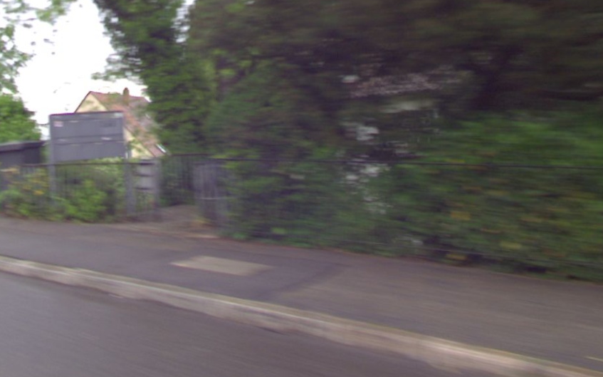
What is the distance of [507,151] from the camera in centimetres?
683

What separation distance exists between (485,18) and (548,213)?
1.93 metres

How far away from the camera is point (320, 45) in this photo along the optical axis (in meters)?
7.29

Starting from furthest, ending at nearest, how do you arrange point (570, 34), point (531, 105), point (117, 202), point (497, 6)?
1. point (117, 202)
2. point (531, 105)
3. point (497, 6)
4. point (570, 34)

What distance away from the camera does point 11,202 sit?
370 inches

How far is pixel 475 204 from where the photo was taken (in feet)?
23.1

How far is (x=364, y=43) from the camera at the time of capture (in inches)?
306

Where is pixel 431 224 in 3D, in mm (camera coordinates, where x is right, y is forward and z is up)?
(1169, 7263, -309)

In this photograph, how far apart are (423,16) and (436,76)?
5.88 feet

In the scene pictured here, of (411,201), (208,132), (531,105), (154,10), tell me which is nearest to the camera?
(411,201)

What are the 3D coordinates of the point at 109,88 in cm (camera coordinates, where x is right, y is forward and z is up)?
(-351, 1269, 177)

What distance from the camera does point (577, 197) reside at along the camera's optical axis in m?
6.82

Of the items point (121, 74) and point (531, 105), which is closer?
point (531, 105)

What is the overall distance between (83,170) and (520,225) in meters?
6.91

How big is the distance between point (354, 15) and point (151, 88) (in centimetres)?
700

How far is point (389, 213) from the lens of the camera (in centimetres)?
770

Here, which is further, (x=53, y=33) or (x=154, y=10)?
(x=53, y=33)

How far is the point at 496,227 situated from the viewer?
695 centimetres

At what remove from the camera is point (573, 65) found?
6.83 metres

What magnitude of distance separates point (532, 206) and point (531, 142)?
0.54 metres

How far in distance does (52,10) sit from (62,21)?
225cm

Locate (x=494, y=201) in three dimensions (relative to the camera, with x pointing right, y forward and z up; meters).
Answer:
(1.67, 7.04, -0.08)

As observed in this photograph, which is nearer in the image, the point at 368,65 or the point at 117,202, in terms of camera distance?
the point at 368,65
